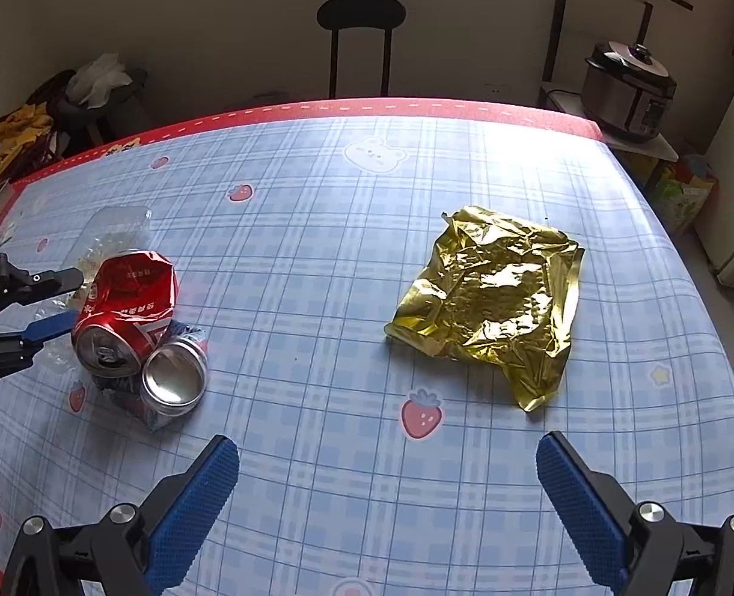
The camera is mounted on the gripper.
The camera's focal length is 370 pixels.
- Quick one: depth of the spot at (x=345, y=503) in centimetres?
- 19.0 cm
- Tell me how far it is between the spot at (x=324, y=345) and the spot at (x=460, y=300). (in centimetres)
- 9.5 cm
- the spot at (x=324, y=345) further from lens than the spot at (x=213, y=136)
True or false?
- false
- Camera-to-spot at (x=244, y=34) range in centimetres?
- 91.9 cm
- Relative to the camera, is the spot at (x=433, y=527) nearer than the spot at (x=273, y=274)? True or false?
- true
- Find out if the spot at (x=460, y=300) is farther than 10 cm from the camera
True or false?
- true
